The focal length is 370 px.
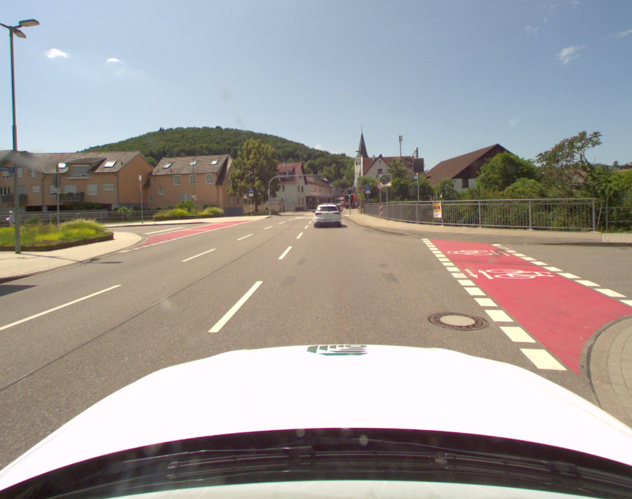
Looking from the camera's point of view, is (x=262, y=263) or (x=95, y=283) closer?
(x=95, y=283)

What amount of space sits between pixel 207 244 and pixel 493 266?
10957 mm

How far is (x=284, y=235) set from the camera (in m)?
17.9

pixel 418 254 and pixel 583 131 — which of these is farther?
pixel 583 131

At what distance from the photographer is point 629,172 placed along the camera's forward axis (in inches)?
1823

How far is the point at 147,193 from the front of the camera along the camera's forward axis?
2235 inches

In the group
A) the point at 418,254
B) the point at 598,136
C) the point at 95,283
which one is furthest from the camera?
the point at 598,136

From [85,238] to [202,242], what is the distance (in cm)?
505

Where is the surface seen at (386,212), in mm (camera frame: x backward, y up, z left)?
(-28437, 2906, -5543)

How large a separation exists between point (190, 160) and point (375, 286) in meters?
57.5

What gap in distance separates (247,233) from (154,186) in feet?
140

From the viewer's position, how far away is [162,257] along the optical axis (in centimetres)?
1187

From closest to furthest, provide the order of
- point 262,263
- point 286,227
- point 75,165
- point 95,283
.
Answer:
point 95,283
point 262,263
point 286,227
point 75,165

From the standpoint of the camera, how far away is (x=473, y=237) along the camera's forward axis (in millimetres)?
13885

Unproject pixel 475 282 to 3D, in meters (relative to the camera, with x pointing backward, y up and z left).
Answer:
(-7.03, -0.61, -3.08)

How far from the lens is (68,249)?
48.0 ft

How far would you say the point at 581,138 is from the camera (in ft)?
48.0

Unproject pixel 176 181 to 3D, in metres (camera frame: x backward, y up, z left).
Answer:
(-55.90, 10.35, 21.22)

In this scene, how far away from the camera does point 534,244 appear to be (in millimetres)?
12033

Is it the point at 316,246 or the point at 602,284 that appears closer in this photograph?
the point at 602,284

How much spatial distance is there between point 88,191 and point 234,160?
21034 mm

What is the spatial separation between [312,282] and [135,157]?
5632 centimetres

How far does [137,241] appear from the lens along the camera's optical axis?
57.0ft
